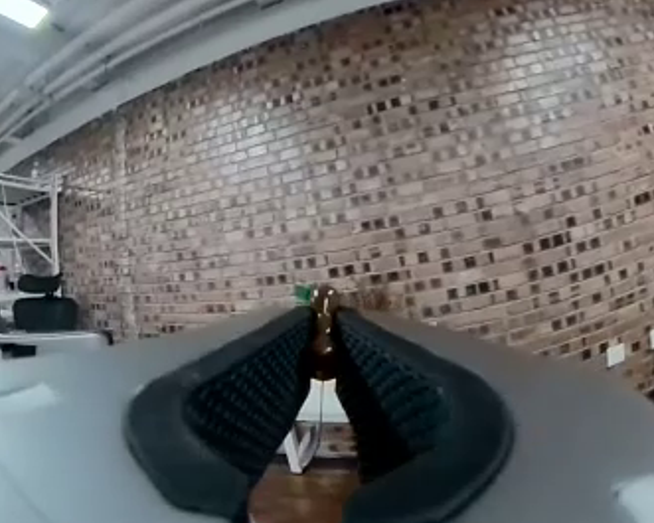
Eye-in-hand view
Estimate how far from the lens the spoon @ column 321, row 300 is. 0.12 m
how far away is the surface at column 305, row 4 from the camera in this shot 1.26 m
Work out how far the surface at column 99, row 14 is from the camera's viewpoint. 1.31 m
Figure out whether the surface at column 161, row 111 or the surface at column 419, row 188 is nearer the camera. the surface at column 419, row 188
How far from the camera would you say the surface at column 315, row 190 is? 1.39 m
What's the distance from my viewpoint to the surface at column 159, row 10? 1.30 m
